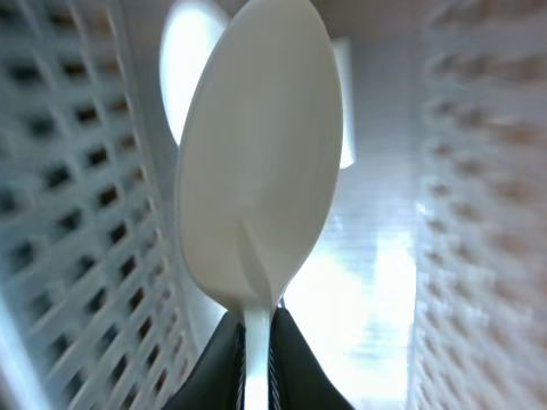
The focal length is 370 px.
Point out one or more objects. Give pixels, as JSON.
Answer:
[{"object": "white plastic spoon", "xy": [254, 171]}]

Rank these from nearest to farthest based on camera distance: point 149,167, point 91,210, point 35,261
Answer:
point 35,261
point 91,210
point 149,167

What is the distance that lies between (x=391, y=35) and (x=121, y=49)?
9.5 centimetres

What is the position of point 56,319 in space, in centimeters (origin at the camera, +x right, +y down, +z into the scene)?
(-5.6, 3.0, 9.2)

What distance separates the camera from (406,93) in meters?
0.13

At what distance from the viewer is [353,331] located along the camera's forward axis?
6.82 inches

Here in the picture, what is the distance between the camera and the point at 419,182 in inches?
5.74

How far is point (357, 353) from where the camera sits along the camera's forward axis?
178 mm

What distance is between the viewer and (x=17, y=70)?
3.26 inches

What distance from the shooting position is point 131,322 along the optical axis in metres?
0.13

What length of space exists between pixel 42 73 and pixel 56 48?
0.01 m

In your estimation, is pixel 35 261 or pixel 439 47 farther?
pixel 439 47

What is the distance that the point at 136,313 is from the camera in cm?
13.3

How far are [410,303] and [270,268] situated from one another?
10.3 cm

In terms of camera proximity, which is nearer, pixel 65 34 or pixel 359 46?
pixel 65 34

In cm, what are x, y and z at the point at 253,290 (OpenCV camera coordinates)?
(-0.5, 2.0, 8.7)

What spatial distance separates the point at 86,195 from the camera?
10.7cm

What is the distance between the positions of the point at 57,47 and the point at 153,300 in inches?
3.81
